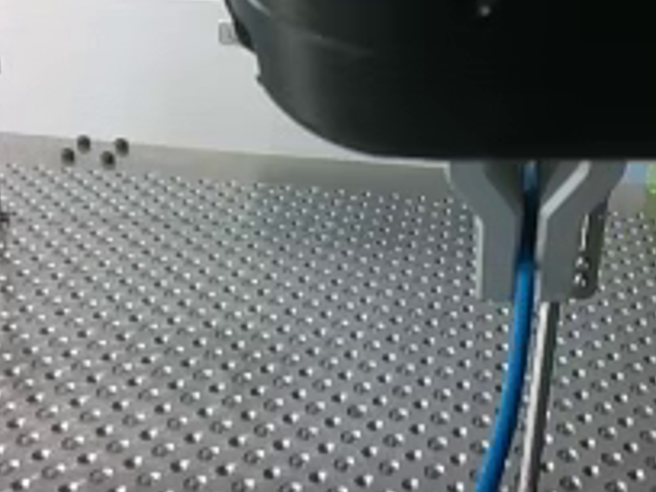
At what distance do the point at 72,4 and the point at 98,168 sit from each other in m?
0.54

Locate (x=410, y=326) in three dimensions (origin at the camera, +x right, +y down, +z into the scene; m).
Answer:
(0.046, 0.045, 0.545)

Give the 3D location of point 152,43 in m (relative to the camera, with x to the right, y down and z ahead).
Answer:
(-0.212, -0.249, 1.236)

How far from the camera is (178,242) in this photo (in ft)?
2.10

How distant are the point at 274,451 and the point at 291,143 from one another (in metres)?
0.86

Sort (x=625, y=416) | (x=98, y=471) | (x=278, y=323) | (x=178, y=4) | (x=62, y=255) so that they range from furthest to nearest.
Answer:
(x=178, y=4) → (x=62, y=255) → (x=278, y=323) → (x=625, y=416) → (x=98, y=471)

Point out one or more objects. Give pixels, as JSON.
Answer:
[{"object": "blue cable", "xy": [503, 426]}]

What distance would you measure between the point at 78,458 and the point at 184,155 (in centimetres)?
37.5

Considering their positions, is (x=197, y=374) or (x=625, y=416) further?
(x=197, y=374)

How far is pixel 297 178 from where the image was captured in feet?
2.44

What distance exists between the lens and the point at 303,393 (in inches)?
19.13

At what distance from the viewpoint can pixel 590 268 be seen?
13.77 inches

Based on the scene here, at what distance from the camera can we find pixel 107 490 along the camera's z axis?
423mm

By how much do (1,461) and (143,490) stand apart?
0.07 m

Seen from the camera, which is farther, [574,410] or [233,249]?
[233,249]

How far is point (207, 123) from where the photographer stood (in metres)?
1.28

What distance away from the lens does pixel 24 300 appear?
57.0cm

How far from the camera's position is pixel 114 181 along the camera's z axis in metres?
0.73
